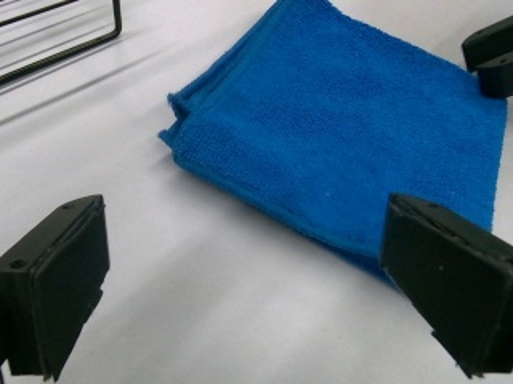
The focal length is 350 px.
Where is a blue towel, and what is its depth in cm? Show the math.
Location: (332, 119)
Opposite edges: (218, 60), (491, 212)
Span in the image = sqrt((491 - 218)**2 + (212 - 60)**2) = 312 px
Actual span ~ 16.5 cm
Distance = focal length * actual span / span in the image = 350 * 16.5 / 312 = 18.5 cm
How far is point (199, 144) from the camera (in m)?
0.170
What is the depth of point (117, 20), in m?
0.210
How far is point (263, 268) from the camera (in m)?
0.151
